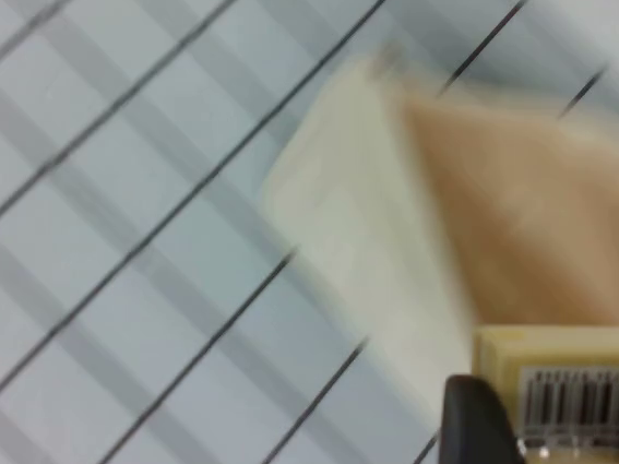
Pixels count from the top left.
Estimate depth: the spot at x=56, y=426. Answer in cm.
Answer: Around 27.0 cm.
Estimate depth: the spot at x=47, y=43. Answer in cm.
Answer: Around 30.8 cm.
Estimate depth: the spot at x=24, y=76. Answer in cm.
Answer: Around 30.2 cm.
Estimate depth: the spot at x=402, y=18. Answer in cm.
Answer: Around 34.3 cm.
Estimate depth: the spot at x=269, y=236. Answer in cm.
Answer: Around 30.5 cm.
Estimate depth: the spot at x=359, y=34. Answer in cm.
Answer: Around 33.6 cm.
